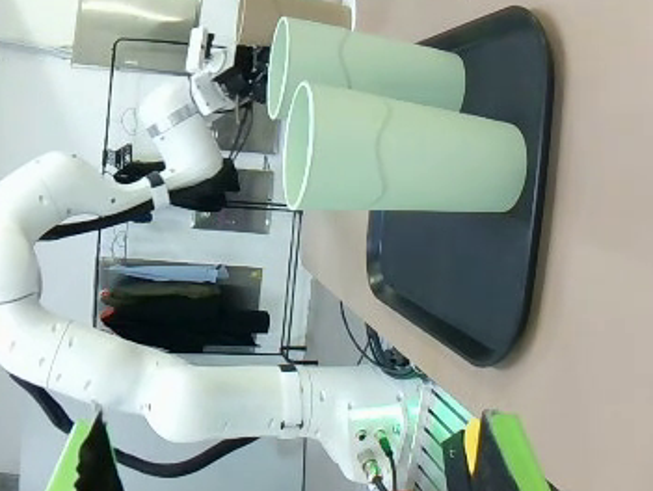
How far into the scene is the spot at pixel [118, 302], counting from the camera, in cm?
388.6 cm.
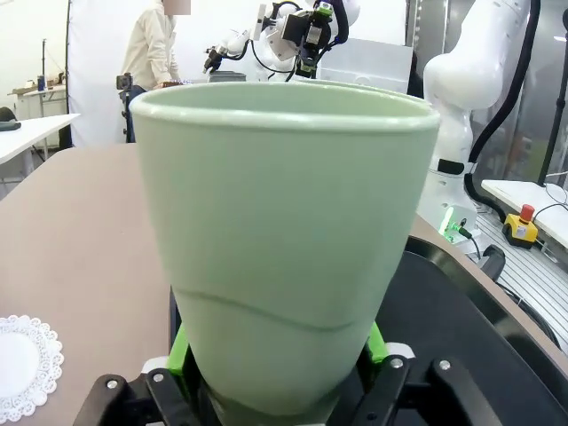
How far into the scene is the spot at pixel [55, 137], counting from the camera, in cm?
310.1 cm.
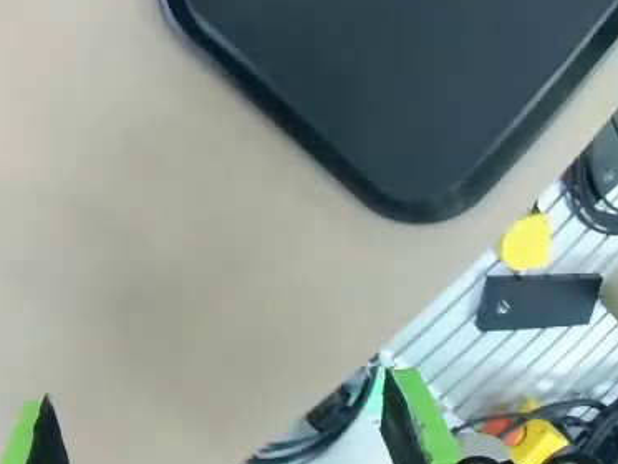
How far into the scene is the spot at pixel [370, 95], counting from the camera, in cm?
36.9 cm.
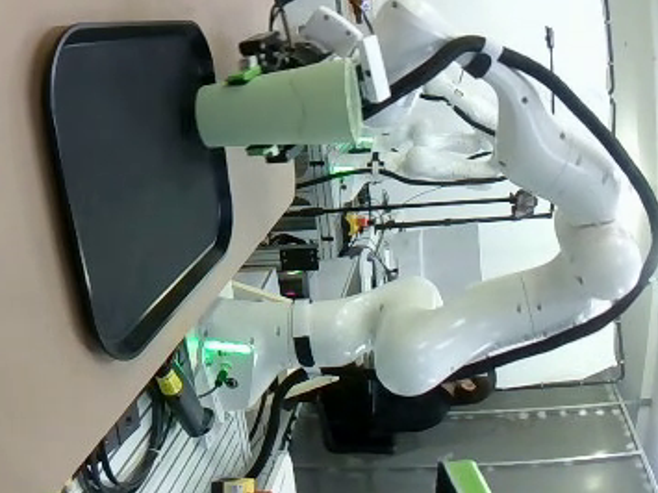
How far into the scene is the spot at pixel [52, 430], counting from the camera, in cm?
41.5 cm.
